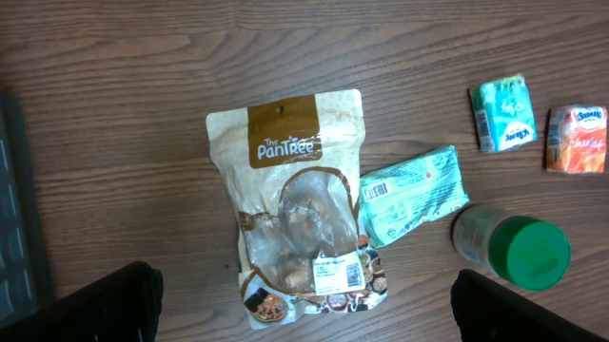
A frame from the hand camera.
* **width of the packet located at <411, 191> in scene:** 6.6 cm
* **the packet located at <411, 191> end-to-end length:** 11.3 cm
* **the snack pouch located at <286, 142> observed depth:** 29.0 cm
